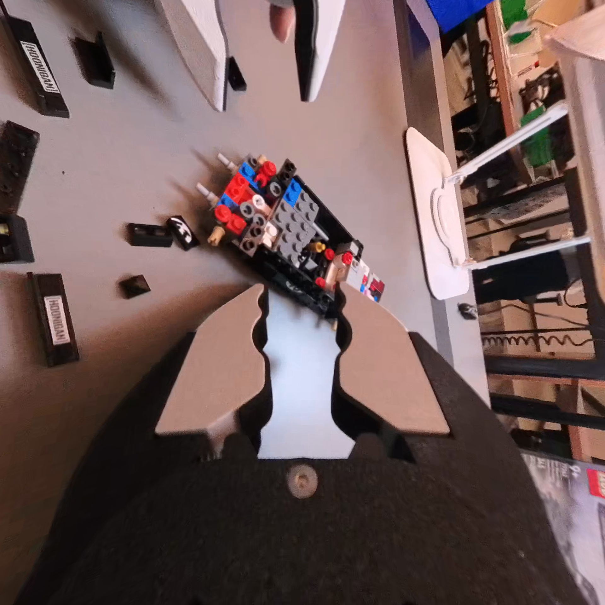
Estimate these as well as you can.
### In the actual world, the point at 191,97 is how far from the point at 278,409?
17.8 centimetres or so.

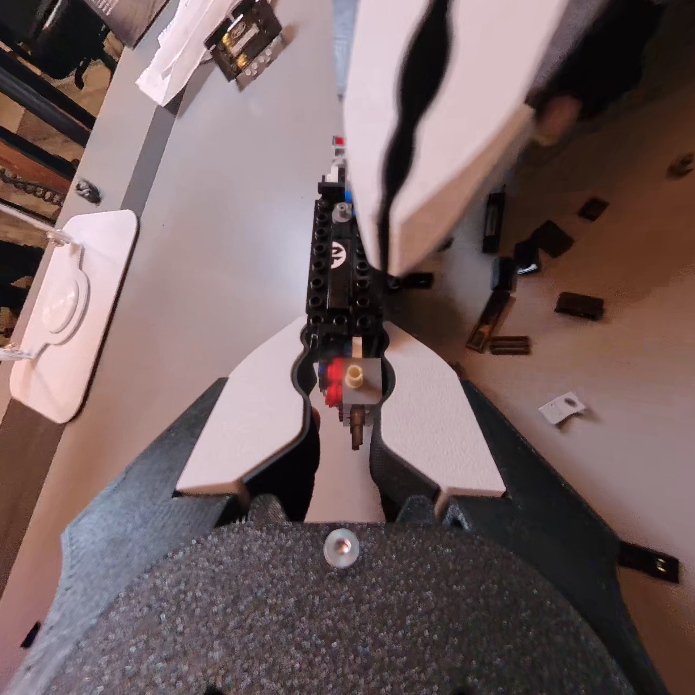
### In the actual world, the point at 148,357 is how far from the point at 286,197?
17.9 centimetres or so.

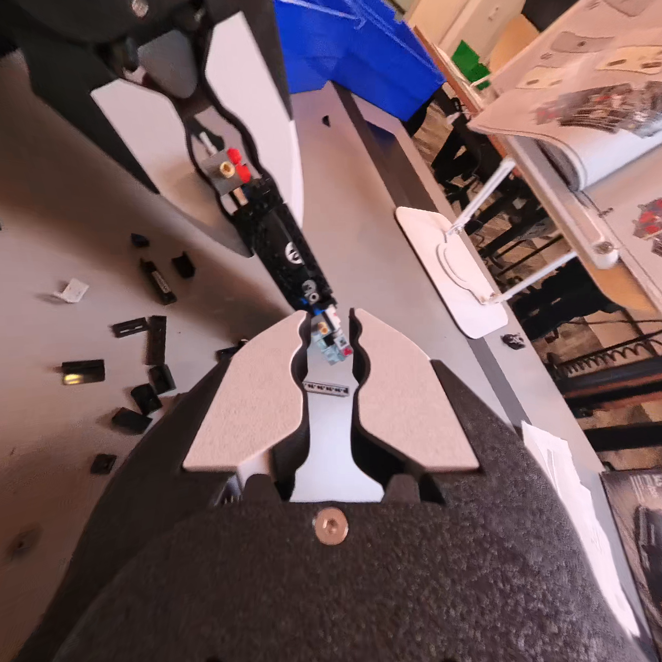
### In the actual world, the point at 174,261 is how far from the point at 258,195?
9.4 centimetres or so.

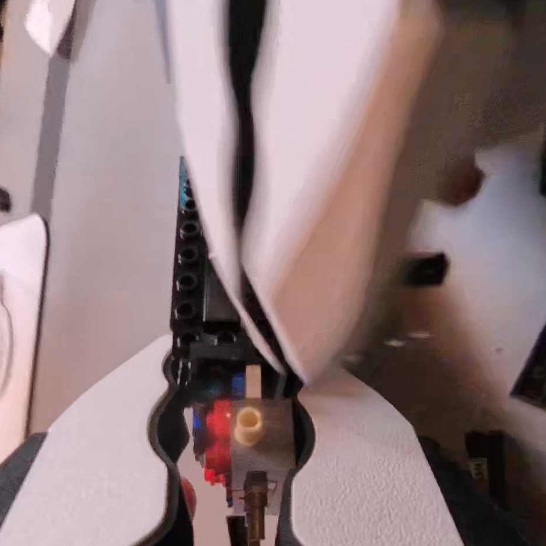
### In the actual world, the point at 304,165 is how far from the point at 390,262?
1.7 centimetres or so.

